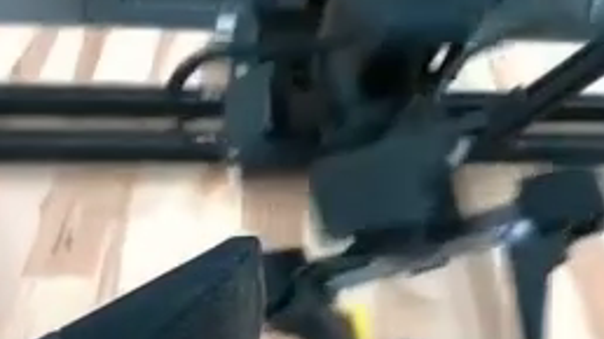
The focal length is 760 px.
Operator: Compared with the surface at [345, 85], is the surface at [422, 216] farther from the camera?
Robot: No.
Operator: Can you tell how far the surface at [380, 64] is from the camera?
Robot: 32.5 centimetres.
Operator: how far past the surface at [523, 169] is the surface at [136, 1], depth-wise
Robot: 150.0 centimetres.
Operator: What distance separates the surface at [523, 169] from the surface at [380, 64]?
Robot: 30.7 centimetres.
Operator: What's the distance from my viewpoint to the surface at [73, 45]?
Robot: 70.0 centimetres.
